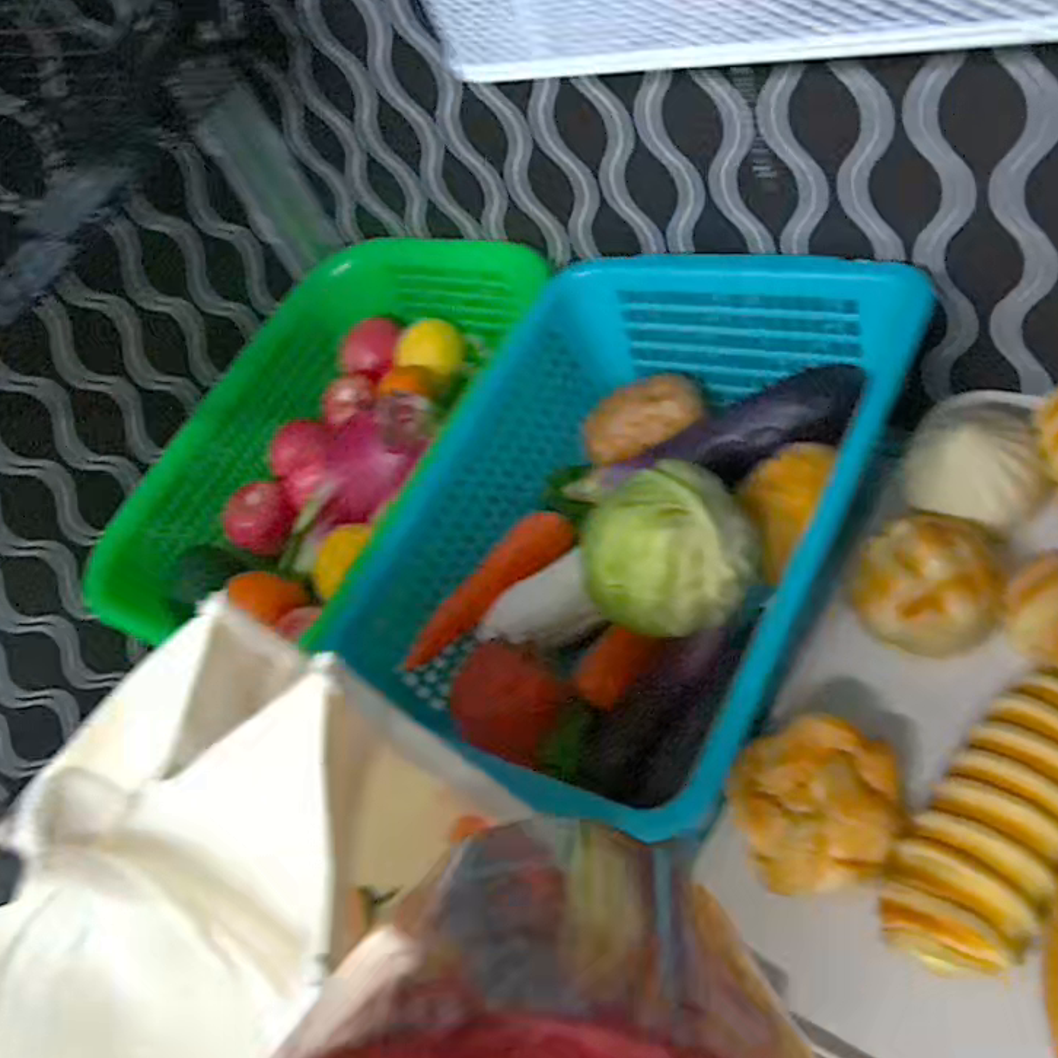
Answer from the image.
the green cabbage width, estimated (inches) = 4
